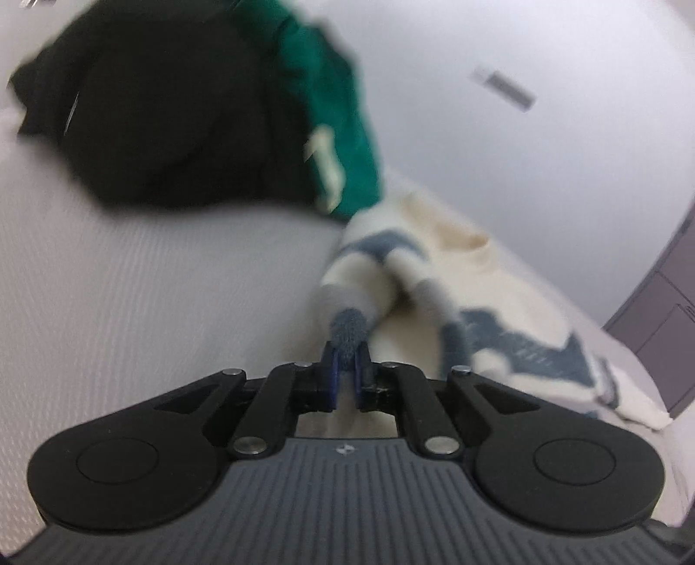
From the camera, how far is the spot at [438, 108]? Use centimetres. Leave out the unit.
138.7
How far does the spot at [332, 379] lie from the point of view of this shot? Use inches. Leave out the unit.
4.0
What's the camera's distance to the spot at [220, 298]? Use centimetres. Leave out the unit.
20.5
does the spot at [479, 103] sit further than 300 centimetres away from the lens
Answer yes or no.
No
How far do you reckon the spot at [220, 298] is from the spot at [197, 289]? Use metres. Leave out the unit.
0.017
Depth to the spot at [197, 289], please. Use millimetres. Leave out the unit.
200
